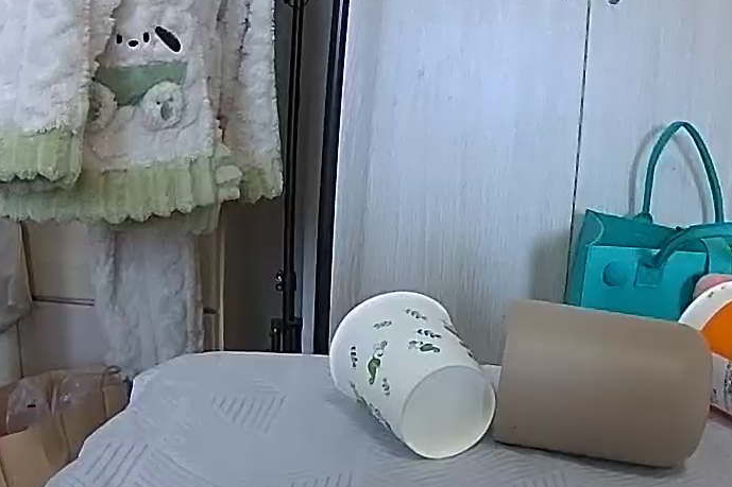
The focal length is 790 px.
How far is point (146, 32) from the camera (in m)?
0.678
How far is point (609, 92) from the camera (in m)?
1.054
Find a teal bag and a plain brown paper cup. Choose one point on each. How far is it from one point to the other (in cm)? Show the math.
Teal bag: at (629, 263), depth ≈ 92.0 cm
Plain brown paper cup: at (594, 383), depth ≈ 36.9 cm
Offset across the image ≈ 17.8 cm
Depth offset = 92.0 - 36.9 = 55.1 cm
Distance = √(offset across the image² + depth offset²) = √(17.8² + 55.1²) = 57.9 cm
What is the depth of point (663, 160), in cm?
107.5
